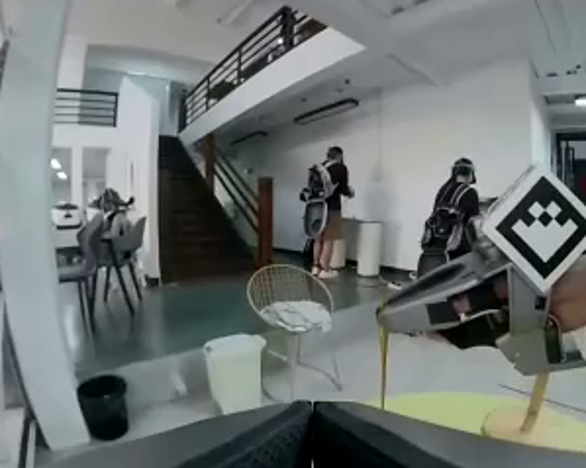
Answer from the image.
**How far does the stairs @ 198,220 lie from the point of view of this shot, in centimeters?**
461.3 cm

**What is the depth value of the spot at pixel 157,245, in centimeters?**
318.8 cm

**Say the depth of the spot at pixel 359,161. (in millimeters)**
4126 mm

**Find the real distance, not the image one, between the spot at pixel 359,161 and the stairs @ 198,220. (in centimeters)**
261.8 cm

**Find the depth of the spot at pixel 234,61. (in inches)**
194.4 in

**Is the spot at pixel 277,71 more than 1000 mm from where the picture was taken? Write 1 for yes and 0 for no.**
1

